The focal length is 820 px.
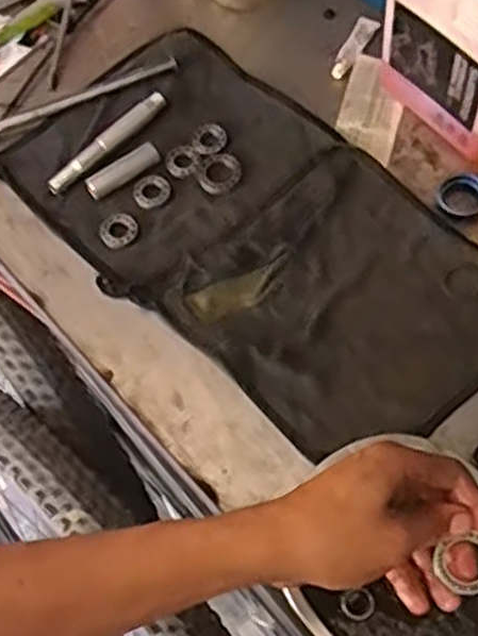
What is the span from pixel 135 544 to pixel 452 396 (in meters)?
0.279

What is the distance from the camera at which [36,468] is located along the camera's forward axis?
2.571ft

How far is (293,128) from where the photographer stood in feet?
2.323

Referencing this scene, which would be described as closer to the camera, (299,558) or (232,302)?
(299,558)

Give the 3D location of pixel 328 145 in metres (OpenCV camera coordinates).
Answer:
(0.076, -0.145, 0.691)

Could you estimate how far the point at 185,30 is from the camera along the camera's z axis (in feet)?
2.495

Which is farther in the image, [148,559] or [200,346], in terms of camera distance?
[200,346]

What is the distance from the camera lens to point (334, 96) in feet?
2.375

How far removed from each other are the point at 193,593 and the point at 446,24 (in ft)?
1.399

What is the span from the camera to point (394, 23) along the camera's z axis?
0.640 metres

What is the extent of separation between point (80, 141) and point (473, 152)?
329 mm

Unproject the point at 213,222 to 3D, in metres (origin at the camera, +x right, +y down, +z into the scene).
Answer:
(-0.020, -0.078, 0.681)

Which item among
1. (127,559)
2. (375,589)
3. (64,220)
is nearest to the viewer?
(127,559)

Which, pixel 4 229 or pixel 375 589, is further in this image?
pixel 4 229

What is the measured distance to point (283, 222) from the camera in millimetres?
667

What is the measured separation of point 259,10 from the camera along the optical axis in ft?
2.600

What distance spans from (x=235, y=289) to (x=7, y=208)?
0.676 feet

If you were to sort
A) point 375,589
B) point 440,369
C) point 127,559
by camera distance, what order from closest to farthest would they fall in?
point 127,559 → point 375,589 → point 440,369

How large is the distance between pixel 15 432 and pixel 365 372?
0.385 meters

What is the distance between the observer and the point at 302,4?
779 millimetres

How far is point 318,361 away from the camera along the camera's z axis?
0.614 m

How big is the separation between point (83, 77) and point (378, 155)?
10.83 inches

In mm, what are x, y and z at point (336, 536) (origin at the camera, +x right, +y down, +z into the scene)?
(51, 115, 423)
